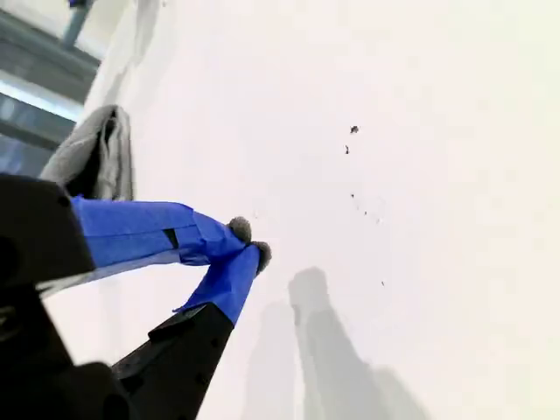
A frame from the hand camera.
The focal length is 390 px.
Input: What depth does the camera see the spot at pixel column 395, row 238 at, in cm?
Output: 12.5cm
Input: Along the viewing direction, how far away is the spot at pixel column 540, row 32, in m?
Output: 0.109m
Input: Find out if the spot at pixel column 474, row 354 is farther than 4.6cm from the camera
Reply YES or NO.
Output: YES
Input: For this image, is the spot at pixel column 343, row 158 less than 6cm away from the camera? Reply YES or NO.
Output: NO
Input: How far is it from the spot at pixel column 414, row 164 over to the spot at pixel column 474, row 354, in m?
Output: 0.058m
